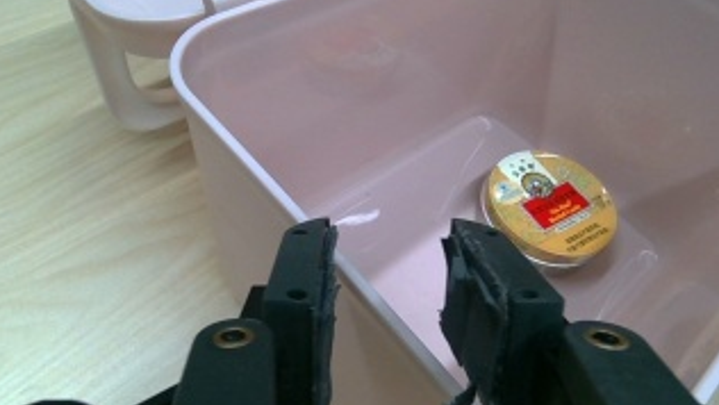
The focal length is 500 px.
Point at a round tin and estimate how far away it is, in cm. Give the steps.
Position in the image: (547, 199)
Edges: (499, 161), (599, 250)
Size in pixels = √((599 - 499)² + (250 - 161)²) = 134 px
Physical size ≈ 6.9 cm
Depth = focal length × physical size / size in pixels = 500 × 6.9 / 134 = 25.7 cm
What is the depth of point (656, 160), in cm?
25.6
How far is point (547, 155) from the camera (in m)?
0.276
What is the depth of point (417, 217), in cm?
27.7
